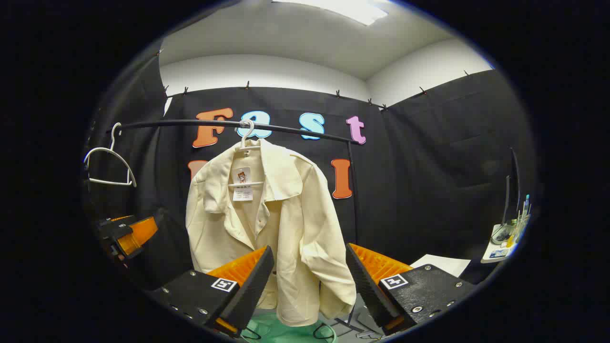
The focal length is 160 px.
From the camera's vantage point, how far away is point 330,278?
0.840 ft

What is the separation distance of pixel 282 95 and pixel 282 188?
112.3 cm

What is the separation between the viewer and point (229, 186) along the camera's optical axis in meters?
0.377

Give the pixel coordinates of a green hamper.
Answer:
(281, 331)

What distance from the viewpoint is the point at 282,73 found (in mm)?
1620

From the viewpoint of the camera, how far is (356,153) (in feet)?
3.893

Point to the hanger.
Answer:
[109, 164]

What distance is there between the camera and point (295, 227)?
1.055 ft

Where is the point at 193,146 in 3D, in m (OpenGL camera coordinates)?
(-0.765, 0.217, -0.807)

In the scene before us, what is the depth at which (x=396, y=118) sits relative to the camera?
4.141ft

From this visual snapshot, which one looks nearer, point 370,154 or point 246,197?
point 246,197

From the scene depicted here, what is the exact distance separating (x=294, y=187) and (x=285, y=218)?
79 millimetres

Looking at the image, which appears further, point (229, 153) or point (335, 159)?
point (335, 159)

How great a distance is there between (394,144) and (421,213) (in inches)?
30.71

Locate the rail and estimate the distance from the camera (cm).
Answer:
(228,124), 36.8 cm

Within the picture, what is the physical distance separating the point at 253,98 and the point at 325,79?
1521 millimetres

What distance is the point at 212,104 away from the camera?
34.84 inches

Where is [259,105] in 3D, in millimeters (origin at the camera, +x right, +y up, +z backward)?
(-361, 617, -1025)

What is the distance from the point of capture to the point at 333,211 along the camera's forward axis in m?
0.302

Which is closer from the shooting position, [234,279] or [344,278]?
[234,279]
